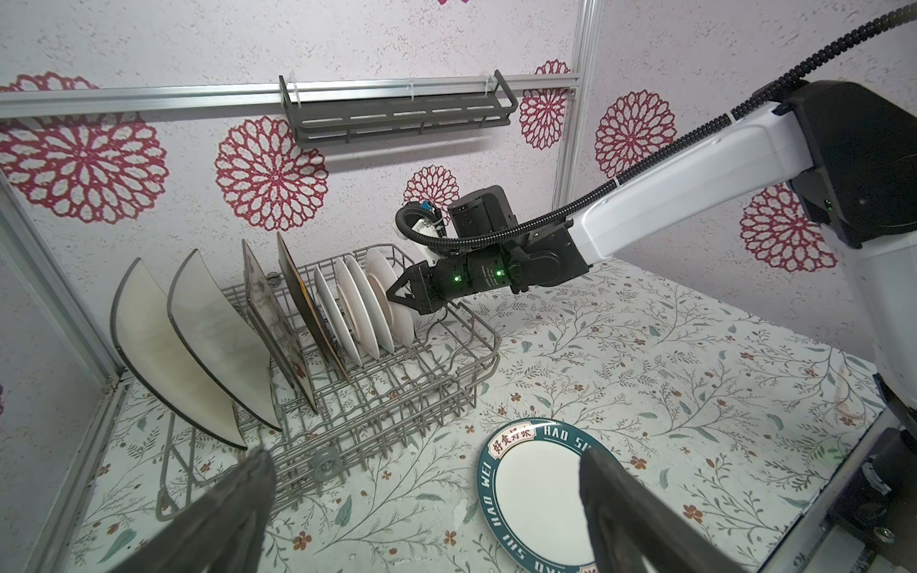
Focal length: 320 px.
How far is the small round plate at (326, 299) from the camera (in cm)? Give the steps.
Real span ≈ 15.1 cm
Opposite edges: (313, 271), (355, 363)
Span in pixels = sqrt((355 - 313)^2 + (363 - 271)^2) = 101 px
Distance from the camera = focal length * real span / span in pixels = 320 * 15.1 / 101 = 47.8 cm
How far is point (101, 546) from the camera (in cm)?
36.0
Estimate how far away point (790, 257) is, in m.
0.63
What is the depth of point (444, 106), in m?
0.70
